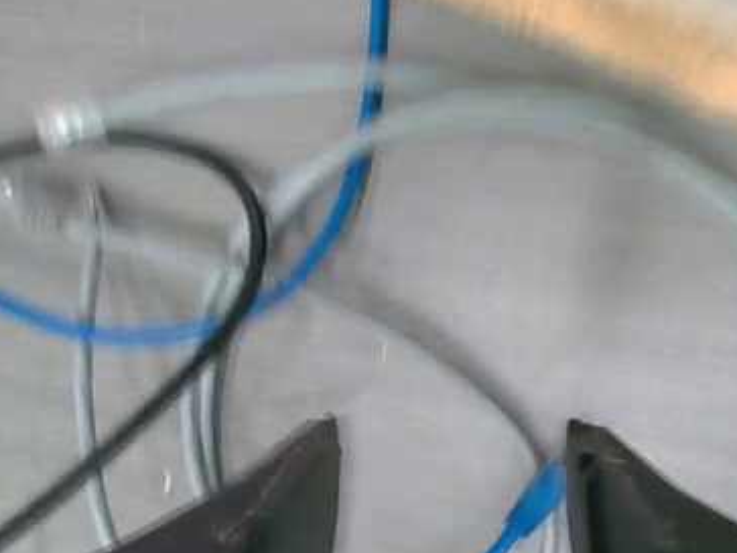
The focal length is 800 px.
distance from camera to the surface at <230, 377>: 35 centimetres.
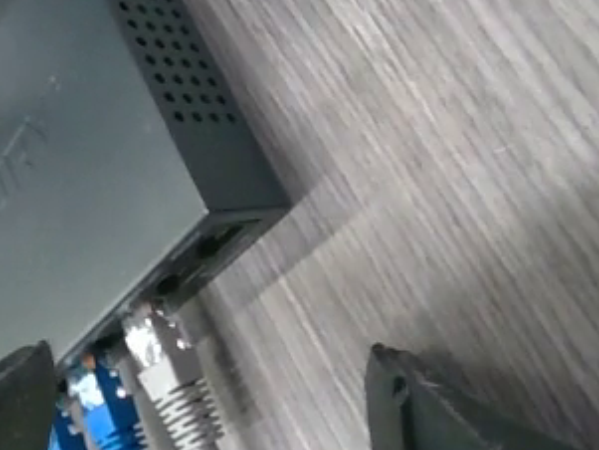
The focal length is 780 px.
distance from camera to the surface at <241, 241>: 17 centimetres.
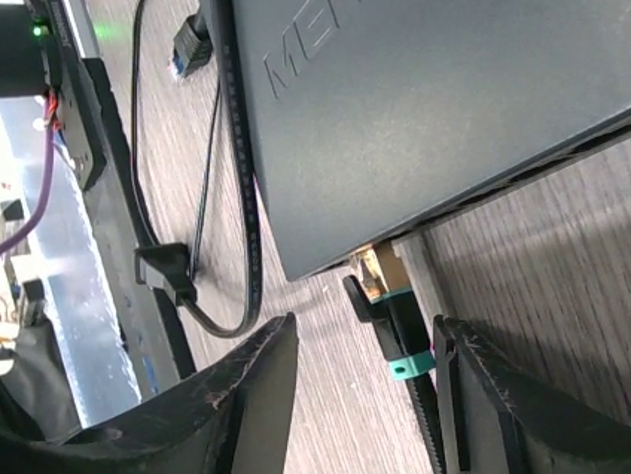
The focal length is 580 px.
distance from camera to the surface at <237, 351>: 12 centimetres.
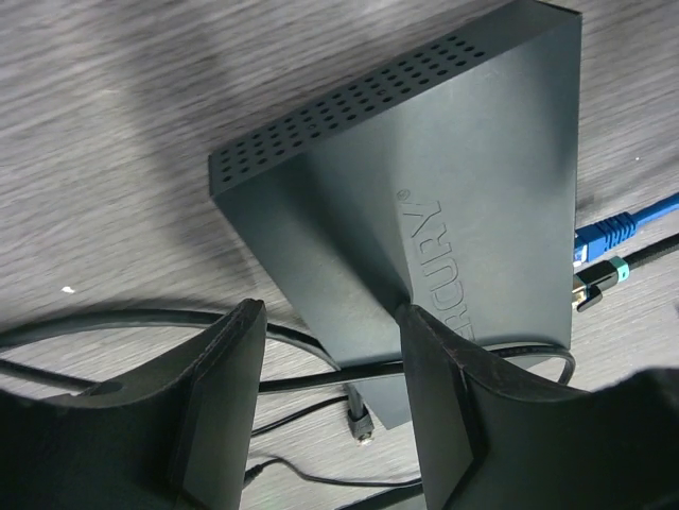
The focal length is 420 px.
distance from camera to the surface at <106, 336>: 16 centimetres.
